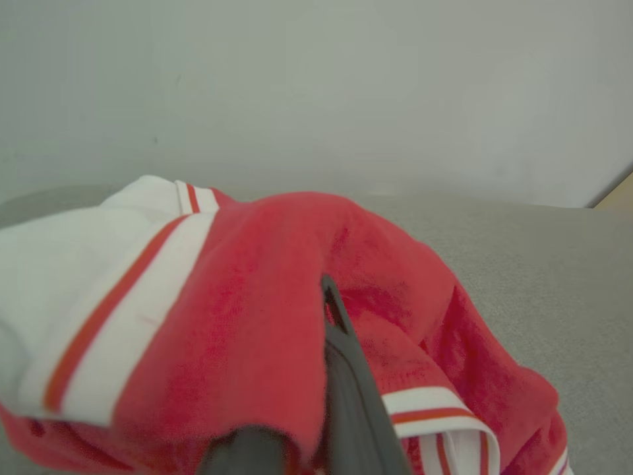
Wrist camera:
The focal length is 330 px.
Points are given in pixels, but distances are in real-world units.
- measured distance point column 151, row 49 to point column 241, row 161: 18.1 cm
- farther from camera (point column 345, row 184 vs point column 631, row 288): point column 345, row 184
- point-to-point distance point column 345, row 184–point column 390, row 138: 10.9 cm
- point column 501, row 69 depth: 50.8 cm
- nearer the camera, point column 151, row 49 or point column 241, row 161: point column 151, row 49
- viewer distance to point column 390, row 138: 55.2 cm
